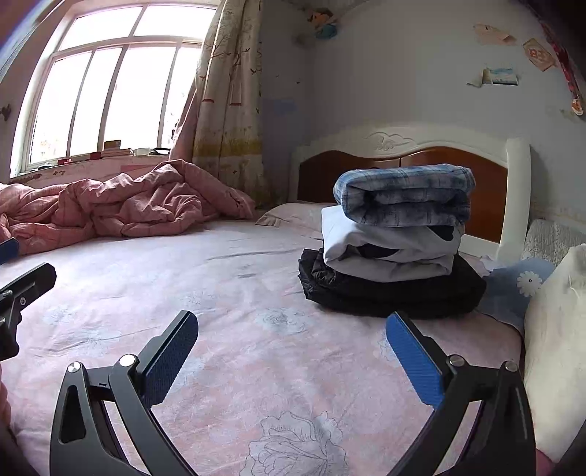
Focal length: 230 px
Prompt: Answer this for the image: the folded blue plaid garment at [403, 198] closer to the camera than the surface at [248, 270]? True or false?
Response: True.

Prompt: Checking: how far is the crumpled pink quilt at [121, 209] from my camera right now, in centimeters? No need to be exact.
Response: 63 cm.

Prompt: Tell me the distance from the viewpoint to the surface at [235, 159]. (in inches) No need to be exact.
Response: 49 in.

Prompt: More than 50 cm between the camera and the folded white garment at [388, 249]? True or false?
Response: False.

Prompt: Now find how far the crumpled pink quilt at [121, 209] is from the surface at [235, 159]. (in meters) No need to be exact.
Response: 0.78 m.

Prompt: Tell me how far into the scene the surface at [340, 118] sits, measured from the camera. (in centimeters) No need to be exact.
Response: 119 cm.

